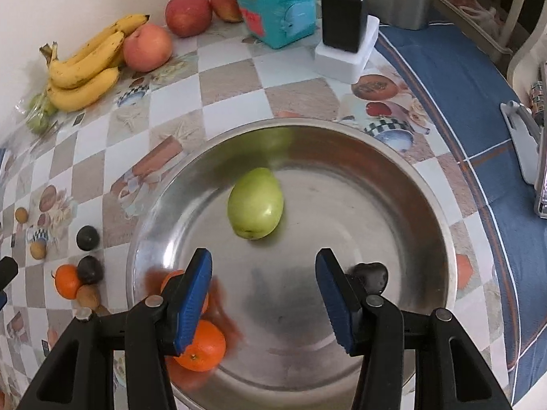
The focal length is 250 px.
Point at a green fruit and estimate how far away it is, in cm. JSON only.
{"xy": [255, 202], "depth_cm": 15.8}
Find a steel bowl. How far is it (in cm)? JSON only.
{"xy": [283, 377], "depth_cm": 14.1}
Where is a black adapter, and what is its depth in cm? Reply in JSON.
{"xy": [343, 2], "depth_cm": 15.1}
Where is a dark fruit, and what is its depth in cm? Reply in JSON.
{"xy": [88, 238], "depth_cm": 19.5}
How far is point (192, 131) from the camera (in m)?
0.231
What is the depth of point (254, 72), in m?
0.248
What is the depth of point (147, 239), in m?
0.171
